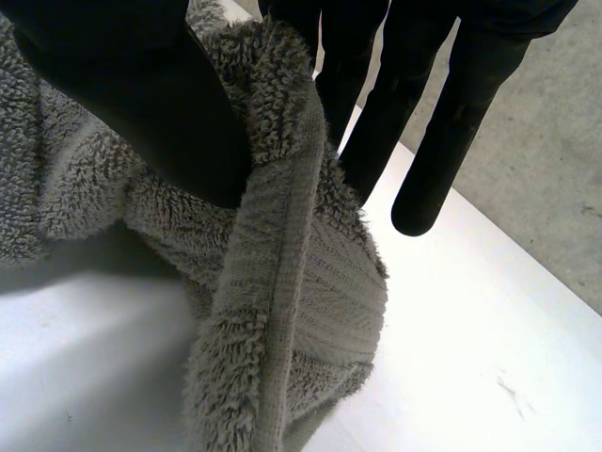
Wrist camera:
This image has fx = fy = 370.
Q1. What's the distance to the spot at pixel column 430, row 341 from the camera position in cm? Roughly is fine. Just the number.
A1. 30

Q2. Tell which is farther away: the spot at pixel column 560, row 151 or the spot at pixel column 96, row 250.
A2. spot at pixel column 560, row 151

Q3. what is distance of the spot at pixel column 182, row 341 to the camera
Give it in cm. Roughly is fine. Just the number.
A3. 19

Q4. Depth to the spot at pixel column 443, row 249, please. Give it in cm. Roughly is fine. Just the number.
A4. 44

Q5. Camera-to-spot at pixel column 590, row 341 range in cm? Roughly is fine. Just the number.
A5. 48

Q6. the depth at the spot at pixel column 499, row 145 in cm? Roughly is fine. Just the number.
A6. 60

